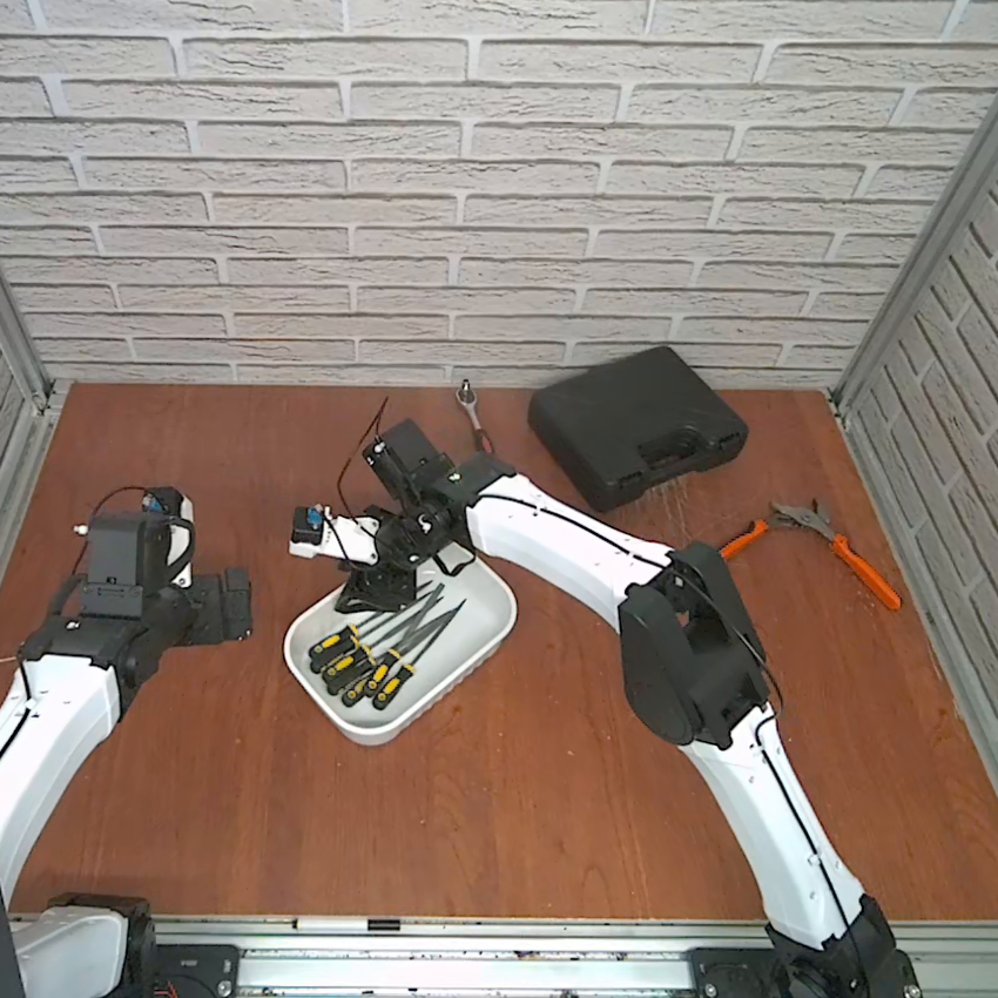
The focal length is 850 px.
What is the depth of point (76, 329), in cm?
119.1
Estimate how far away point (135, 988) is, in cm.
67.6
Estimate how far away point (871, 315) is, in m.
1.16
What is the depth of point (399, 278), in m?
1.13
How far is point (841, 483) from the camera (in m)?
1.14
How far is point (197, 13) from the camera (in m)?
0.87
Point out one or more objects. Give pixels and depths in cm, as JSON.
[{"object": "black plastic tool case", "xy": [620, 431], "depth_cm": 113.9}]
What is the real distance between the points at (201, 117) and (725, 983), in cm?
101.4
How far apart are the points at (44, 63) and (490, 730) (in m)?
0.86
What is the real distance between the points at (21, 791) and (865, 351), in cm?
117.0
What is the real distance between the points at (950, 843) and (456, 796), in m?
0.49
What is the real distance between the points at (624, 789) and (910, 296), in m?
0.73
